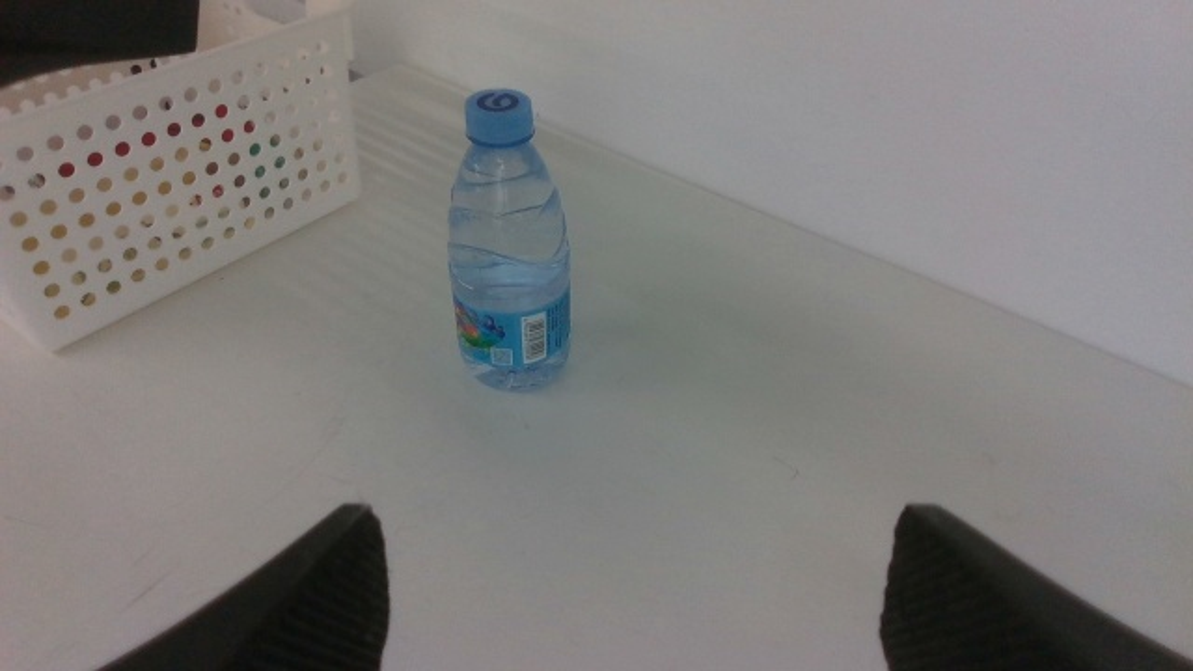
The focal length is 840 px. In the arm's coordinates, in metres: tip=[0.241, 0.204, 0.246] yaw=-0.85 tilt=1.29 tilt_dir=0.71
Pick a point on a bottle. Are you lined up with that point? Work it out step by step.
Bottle: at (507, 235)
Going straight down, the gripper lands: below the image
Gap right in the image ≈ -0.047 m
Gap up in the image ≈ 0.284 m
Image right, in the arm's axes = (cos(yaw), sin(yaw)) = (cos(-0.85), sin(-0.85)) = (0.660, -0.751)
Image up, in the arm's axes = (-sin(yaw), cos(yaw)) = (0.751, 0.660)
Move = gap right * image right + gap up * image up = -0.047 * (0.660, -0.751) + 0.284 * (0.751, 0.660) = (0.182, 0.223) m
Goal = tip + move = (0.241, 0.204) + (0.182, 0.223) = (0.423, 0.427) m
Distance to move = sqrt(0.182^2 + 0.223^2) = 0.288 m
Lined up (within 0.02 m)? 0.288 >= 0.02, so no
